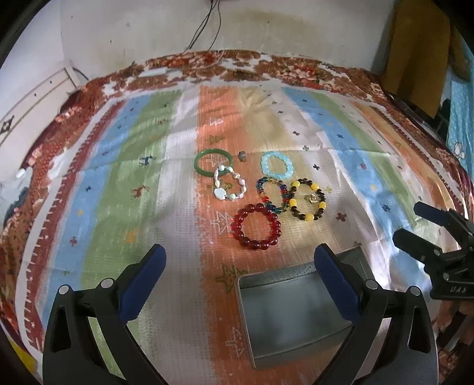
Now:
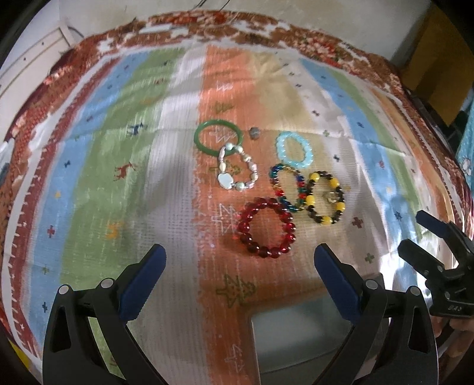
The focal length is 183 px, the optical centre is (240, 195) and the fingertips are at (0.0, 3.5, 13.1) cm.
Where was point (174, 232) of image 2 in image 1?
[180, 233]
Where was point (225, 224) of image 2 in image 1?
[221, 225]
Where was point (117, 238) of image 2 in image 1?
[134, 242]
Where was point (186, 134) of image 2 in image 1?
[188, 162]
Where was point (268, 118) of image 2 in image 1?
[253, 143]
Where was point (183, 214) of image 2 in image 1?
[187, 220]
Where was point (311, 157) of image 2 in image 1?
[292, 169]
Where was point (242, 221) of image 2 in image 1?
[235, 223]
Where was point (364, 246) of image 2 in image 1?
[350, 236]
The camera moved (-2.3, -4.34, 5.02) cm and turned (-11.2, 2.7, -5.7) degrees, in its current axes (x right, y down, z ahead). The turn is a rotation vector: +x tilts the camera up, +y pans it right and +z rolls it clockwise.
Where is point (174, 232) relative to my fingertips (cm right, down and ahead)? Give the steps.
In image 1: (180, 233)
Lens distortion: small
With the camera's turn undone = (180, 233) rotated by (11.2, -2.7, 5.7) degrees = (170, 191)
Shift in y = 191 - 232 = -41 px
Pixels from centre = 191 - 195 = -4 px
Depth = (focal length * move down - pixels from centre * move ahead) / shift = (183 * (-4.34) - (-4) * 5.02) / (-41) = (-794.22 - (-20.08)) / (-41) = -774.14 / (-41) = 18.9 cm
Right of the camera: about -7.3 cm
Down from the camera: about 4.1 cm
From the fingertips = (right, down, depth) - fingertips = (-7.3, 4.1, 18.9) - (0.0, 3.5, 13.1) = (-7.3, 0.6, 5.8) cm
If I closed now, would that point be between the fingertips? no
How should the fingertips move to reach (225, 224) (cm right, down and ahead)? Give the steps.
In image 1: (221, 225)
Lens distortion: small
With the camera's turn undone = (221, 225) rotated by (11.2, -2.7, 5.7) degrees = (211, 187)
Shift in y = 187 - 224 = -37 px
Pixels from centre = 187 - 195 = -8 px
Depth = (focal length * move down - pixels from centre * move ahead) / shift = (183 * (-4.34) - (-8) * 5.02) / (-37) = (-794.22 - (-40.16)) / (-37) = -754.06 / (-37) = 20.4 cm
Right of the camera = (x - centre x) * depth / focal length = (225 - 240) * 20.4 / 183 = -1.7 cm
Down from the camera = (y - centre y) * depth / focal length = (224 - 195) * 20.4 / 183 = 3.2 cm
From the fingertips = (right, down, depth) - fingertips = (-1.7, 3.2, 20.4) - (0.0, 3.5, 13.1) = (-1.7, -0.3, 7.3) cm
If I closed now, would that point be between the fingertips? no
